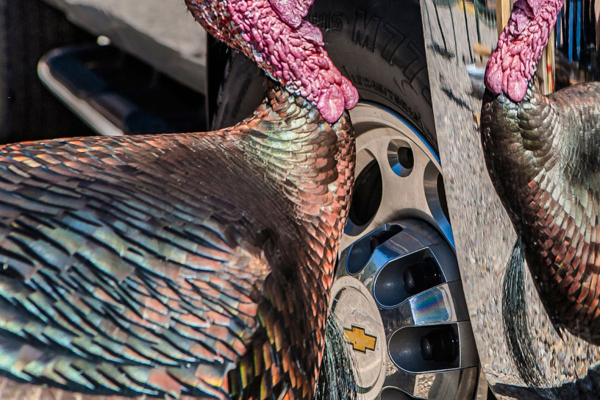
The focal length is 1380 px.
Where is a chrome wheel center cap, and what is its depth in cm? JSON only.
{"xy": [362, 334], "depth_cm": 125.3}
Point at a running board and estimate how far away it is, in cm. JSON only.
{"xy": [119, 92], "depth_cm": 196.5}
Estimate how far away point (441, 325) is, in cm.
121.3
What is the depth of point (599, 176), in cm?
96.1
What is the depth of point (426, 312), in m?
1.202
